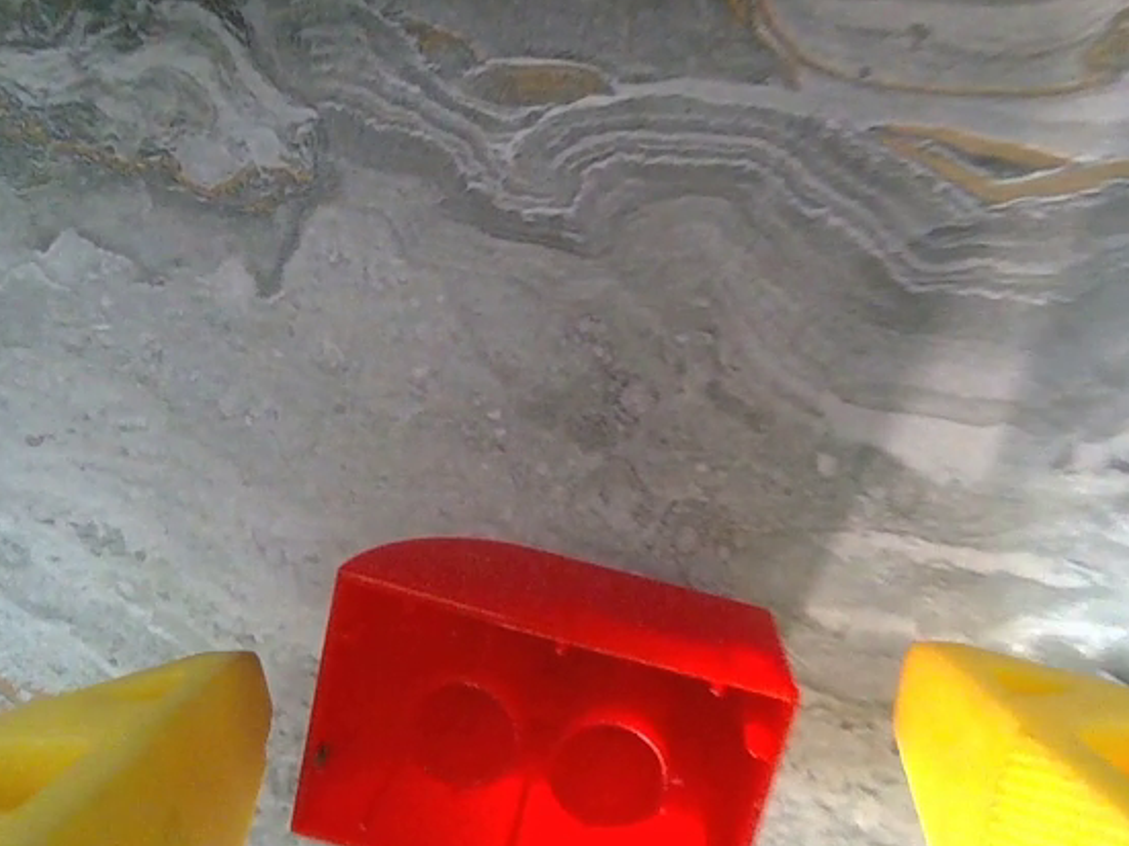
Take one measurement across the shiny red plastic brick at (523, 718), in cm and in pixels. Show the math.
True size ≈ 4.8 cm
Edge pixels: (317, 678), (776, 769)
Apparent size = √((776 - 317)² + (769 - 678)²) = 468 px
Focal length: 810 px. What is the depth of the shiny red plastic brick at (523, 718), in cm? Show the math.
Depth = focal length × true size / apparent size = 810 × 4.8 / 468 = 8.3 cm
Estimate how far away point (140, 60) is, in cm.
10.0
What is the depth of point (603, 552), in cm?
10.3
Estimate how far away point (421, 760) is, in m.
0.086
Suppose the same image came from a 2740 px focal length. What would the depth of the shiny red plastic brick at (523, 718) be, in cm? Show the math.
Depth = focal length × true size / apparent size = 2740 × 4.8 / 468 = 28.1 cm
